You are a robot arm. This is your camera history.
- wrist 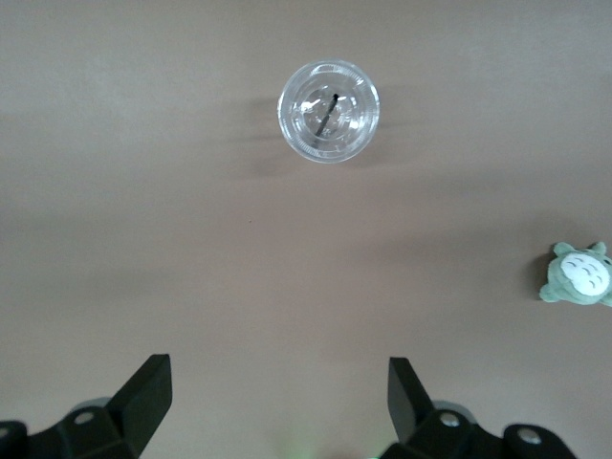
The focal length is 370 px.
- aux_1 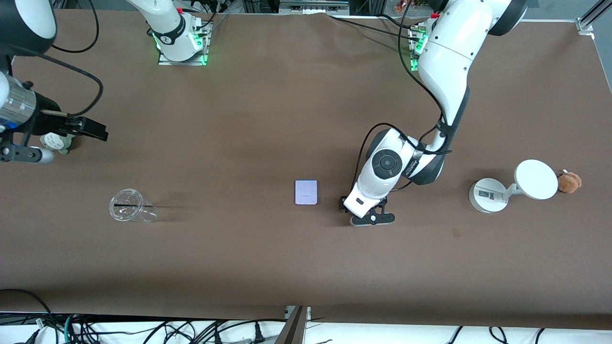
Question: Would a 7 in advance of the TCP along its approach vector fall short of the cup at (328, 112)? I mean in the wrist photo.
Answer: Yes

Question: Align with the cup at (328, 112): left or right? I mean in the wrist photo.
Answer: right

